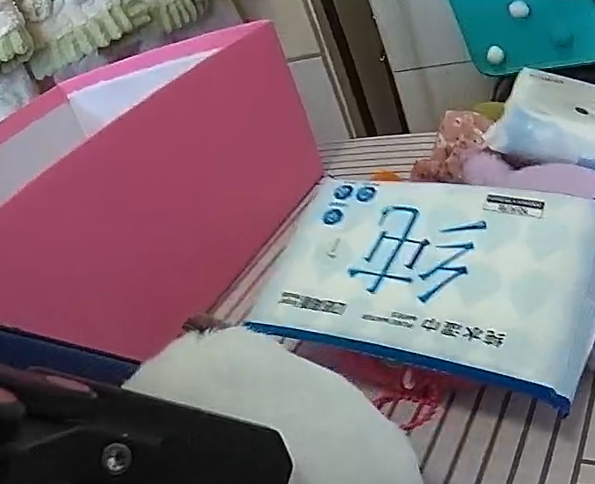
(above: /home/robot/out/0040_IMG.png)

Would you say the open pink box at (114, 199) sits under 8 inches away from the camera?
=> No.
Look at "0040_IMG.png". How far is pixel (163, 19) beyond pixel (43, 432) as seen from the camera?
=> 41.2 inches.
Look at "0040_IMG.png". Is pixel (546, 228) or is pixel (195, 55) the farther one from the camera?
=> Pixel (195, 55).
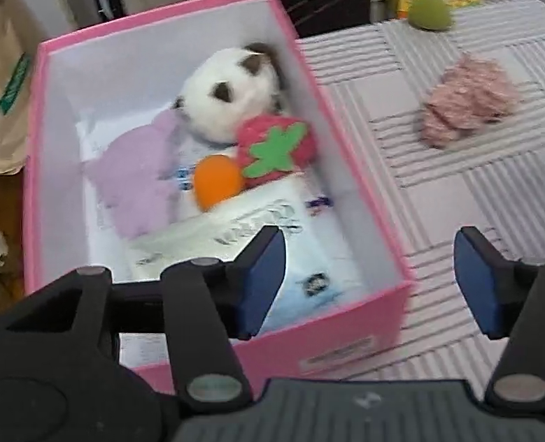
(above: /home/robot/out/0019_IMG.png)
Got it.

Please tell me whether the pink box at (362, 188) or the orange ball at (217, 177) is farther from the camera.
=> The orange ball.
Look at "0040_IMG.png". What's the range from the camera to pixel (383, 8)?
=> 43.3 inches.
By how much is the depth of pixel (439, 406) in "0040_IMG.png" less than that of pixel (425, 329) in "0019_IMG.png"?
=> 5.2 inches.
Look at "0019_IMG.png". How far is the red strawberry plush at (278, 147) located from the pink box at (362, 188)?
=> 4.1 inches.
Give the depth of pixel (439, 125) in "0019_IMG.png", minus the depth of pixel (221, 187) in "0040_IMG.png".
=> 3.3 inches.
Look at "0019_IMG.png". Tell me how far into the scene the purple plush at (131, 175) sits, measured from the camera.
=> 15.6 inches.
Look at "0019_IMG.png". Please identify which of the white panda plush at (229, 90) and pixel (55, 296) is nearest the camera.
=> Pixel (55, 296).
